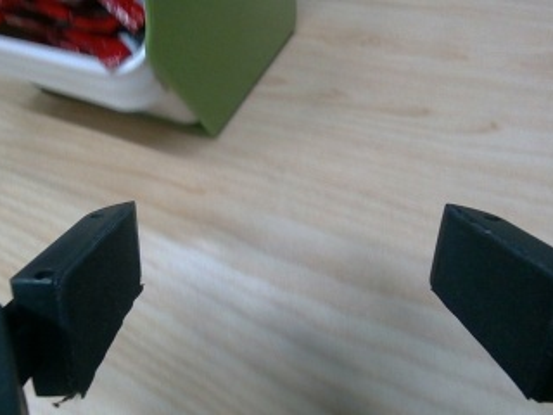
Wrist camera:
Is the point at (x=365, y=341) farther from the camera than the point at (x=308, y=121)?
no
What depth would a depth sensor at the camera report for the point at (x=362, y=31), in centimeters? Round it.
26 centimetres
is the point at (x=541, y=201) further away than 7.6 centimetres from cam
yes
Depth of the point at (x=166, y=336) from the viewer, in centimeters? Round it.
14 centimetres
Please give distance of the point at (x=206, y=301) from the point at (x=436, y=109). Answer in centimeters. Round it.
16 centimetres
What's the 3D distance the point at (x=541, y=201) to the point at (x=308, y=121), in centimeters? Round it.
11 centimetres
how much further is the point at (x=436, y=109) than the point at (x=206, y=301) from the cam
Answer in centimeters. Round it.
6 centimetres
